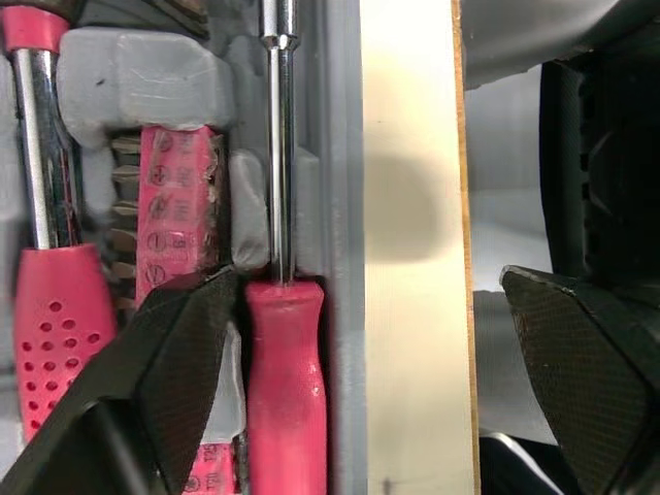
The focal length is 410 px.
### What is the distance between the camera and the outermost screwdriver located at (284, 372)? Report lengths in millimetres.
Maybe 103 mm.

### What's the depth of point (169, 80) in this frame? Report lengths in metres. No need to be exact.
I'd estimate 0.10 m.

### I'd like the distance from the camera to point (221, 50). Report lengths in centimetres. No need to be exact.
Point (221, 50) sits about 10 cm away.

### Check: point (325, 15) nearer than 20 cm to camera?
Yes

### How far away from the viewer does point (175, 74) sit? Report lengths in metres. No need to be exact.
Somewhere near 0.10 m.

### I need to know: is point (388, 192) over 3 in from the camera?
Yes

